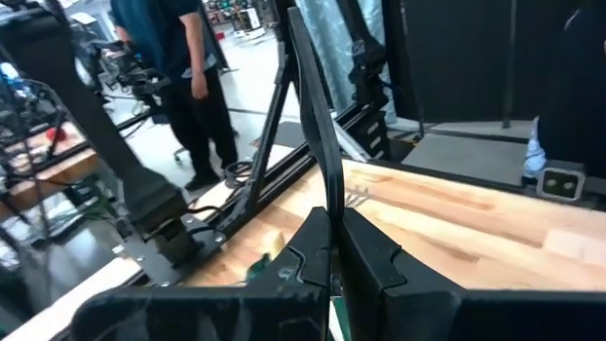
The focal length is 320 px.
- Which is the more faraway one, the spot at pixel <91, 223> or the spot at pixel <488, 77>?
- The spot at pixel <91, 223>
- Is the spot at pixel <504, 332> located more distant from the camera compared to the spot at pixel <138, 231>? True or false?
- False
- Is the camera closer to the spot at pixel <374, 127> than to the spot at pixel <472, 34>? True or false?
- True
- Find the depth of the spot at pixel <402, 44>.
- About 2.16 m
